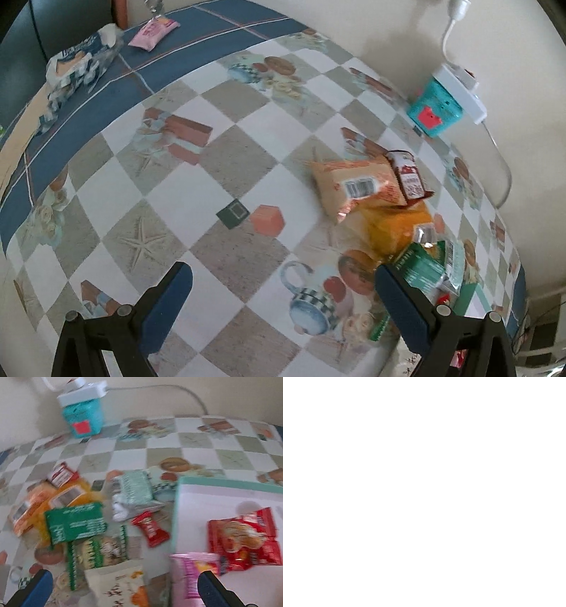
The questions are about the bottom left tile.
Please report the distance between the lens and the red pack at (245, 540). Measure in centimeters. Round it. Depth: 15 centimeters.
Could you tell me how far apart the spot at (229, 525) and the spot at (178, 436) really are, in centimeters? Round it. ~24 centimeters
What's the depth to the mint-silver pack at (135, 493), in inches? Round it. That's 9 inches.
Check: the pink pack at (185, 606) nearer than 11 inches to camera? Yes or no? Yes
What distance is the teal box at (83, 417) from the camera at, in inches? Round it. 14 inches.
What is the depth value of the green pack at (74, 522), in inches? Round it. It's roughly 8 inches from the lens.
